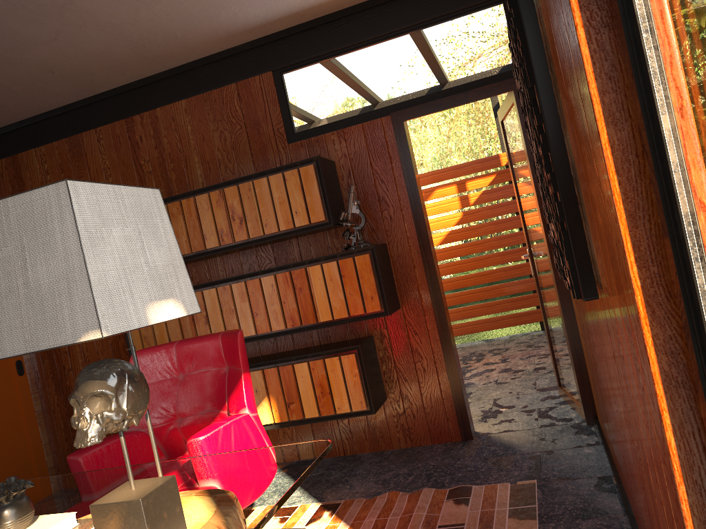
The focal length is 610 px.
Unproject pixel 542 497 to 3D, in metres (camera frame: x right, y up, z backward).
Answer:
(0.79, -0.98, -2.56)

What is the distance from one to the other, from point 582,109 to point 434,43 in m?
2.47

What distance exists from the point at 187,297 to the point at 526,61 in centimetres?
101

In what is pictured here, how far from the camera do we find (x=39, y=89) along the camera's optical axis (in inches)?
147

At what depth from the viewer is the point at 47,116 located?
162 inches

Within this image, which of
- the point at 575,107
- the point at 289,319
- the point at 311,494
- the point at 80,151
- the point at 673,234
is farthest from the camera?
the point at 80,151

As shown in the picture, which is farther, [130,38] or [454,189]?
[454,189]

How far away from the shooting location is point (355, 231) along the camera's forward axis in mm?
3397

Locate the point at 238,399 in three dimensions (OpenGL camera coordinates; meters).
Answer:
(-0.47, -0.55, -2.49)

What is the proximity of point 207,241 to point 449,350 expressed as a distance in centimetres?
153

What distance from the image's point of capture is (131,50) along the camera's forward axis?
3460mm

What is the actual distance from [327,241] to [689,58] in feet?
9.77

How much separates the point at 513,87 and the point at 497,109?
3342 mm

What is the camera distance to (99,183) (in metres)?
1.11

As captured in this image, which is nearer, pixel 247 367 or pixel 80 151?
pixel 247 367

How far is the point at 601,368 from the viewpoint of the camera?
7.17 ft

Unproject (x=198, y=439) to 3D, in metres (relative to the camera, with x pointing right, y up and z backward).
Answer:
(-0.53, -0.60, -2.11)

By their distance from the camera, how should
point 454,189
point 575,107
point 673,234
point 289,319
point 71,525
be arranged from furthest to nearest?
point 454,189 → point 289,319 → point 71,525 → point 575,107 → point 673,234

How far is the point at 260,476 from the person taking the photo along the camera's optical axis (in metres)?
1.59

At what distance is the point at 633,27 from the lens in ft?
3.13

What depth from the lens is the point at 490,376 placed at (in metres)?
4.95

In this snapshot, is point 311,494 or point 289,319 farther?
point 289,319

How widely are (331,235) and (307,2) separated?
1301 mm
